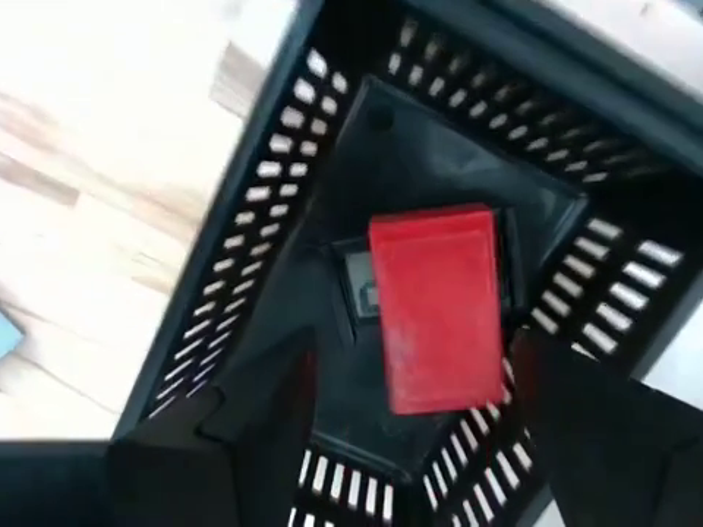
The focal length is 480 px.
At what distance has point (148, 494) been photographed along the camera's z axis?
1.64 inches

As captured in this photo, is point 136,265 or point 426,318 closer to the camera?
point 426,318

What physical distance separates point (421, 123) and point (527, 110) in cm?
4.1

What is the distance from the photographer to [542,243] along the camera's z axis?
0.159 meters

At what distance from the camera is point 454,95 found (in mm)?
134

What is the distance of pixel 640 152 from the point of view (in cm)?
10.9

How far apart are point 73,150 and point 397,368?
129 millimetres

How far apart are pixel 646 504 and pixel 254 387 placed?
5.7 cm

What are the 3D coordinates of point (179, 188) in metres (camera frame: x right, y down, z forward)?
(-0.058, -0.026, 0.165)

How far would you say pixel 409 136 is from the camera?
0.501ft

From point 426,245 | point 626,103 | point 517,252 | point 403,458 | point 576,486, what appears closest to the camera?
point 576,486

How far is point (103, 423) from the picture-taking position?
191mm

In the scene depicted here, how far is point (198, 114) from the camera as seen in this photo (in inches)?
6.23

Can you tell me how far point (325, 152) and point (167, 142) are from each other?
0.054m

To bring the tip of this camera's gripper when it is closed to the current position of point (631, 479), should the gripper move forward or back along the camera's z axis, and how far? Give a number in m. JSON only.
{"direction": "back", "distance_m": 0.045}

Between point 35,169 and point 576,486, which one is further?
point 35,169

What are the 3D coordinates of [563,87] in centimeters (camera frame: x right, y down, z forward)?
(4.6, -3.8, 10.1)

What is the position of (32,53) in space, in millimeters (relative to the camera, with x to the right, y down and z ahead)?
(-102, -67, 156)

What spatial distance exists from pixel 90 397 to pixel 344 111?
0.146 metres

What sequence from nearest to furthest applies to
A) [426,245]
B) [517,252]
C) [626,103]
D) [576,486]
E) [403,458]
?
[576,486], [626,103], [426,245], [517,252], [403,458]

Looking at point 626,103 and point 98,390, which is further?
point 98,390

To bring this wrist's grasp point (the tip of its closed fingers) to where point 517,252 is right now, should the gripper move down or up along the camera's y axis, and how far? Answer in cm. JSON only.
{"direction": "up", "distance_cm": 2.3}

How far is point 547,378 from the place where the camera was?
8.6 centimetres

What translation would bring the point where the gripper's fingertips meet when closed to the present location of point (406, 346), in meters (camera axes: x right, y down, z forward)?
(0.001, 0.005, 0.033)

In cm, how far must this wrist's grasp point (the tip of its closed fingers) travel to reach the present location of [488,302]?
3.9

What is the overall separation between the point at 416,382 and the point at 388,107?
0.283ft

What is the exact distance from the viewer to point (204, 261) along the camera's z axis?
0.363 ft
